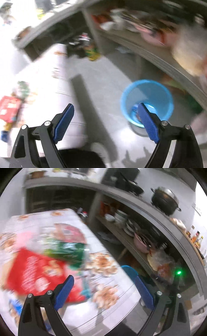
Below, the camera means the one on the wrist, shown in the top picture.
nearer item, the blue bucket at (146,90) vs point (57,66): Point (57,66)
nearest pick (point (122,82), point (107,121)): Point (107,121)
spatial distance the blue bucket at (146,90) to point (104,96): 14 inches
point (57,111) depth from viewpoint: 7 inches
